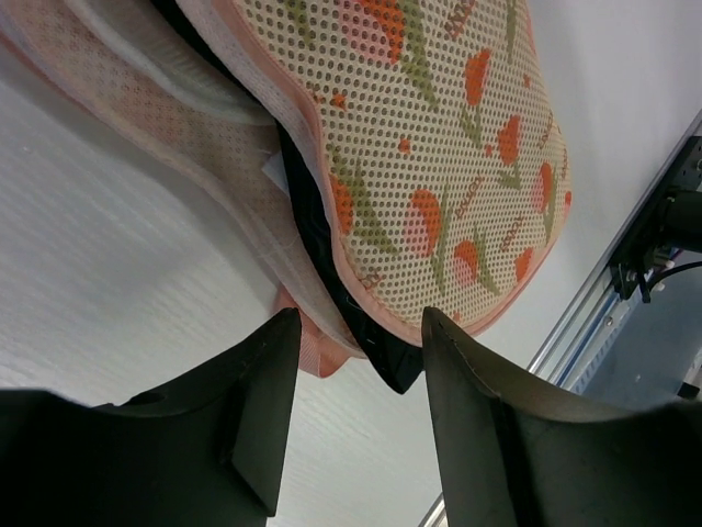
closest to cam between the black bra at pixel 373,340 and the surface at 595,98?
=> The black bra at pixel 373,340
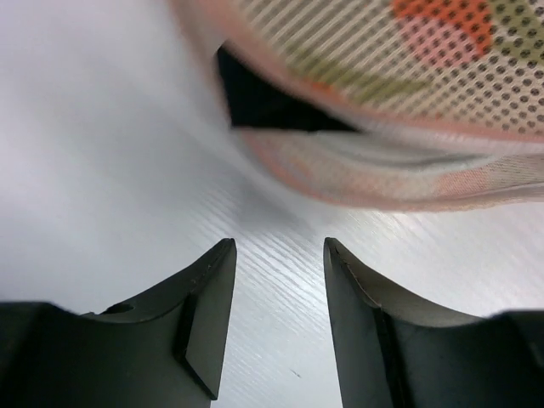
closest to cam between the surface at 348,179 and the surface at 287,297?
=> The surface at 348,179
